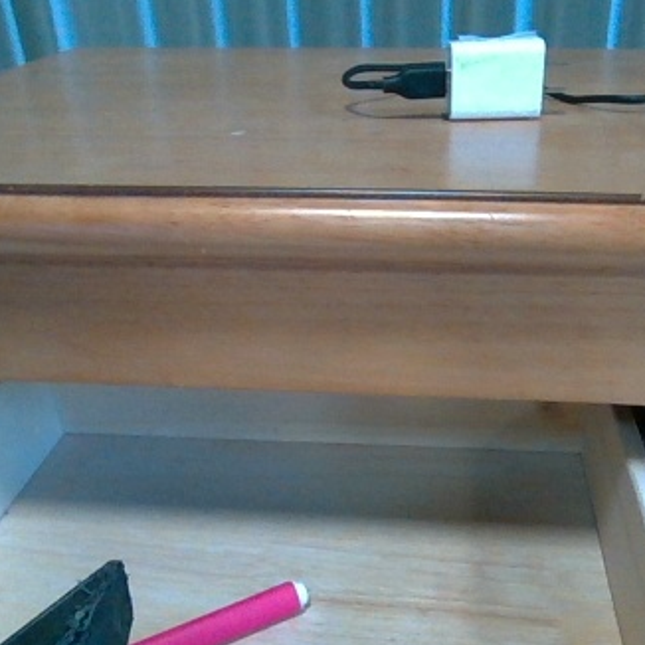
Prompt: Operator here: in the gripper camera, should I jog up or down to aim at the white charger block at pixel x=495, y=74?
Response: up

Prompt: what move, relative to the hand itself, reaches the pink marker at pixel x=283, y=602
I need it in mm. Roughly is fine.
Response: left: 53 mm / down: 207 mm / forward: 209 mm

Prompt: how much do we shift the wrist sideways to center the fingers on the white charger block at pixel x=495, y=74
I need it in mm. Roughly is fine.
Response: right: 50 mm

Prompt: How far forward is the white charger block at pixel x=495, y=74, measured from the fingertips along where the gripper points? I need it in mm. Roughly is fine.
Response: about 339 mm

